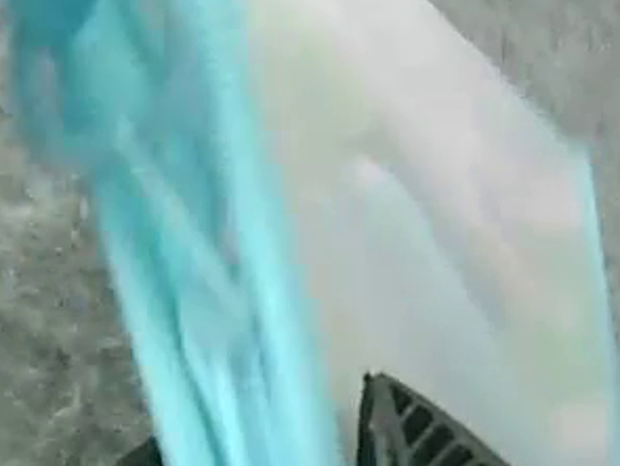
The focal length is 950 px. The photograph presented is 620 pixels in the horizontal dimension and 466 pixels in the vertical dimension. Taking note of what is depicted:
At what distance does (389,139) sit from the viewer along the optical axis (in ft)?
0.91

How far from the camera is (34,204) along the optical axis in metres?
0.25

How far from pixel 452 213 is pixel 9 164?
12.0 centimetres

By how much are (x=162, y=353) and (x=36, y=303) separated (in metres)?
0.14

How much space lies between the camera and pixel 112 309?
0.24 m

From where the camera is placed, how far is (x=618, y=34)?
12.83 inches

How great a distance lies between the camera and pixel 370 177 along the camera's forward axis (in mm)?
268

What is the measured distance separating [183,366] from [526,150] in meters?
0.21

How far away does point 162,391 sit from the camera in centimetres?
10.8

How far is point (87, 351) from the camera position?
0.24m

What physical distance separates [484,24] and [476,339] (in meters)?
0.11

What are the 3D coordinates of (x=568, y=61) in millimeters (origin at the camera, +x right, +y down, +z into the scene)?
(86, -57, 316)

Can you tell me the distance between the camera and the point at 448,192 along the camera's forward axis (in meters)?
0.27

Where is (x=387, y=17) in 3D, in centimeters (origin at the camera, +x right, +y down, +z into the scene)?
(2.5, -6.8, 30.3)

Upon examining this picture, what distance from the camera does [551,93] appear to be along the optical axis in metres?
0.31

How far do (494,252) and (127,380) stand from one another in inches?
4.26

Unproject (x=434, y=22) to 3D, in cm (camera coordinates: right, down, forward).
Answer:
(4.0, -6.8, 30.7)
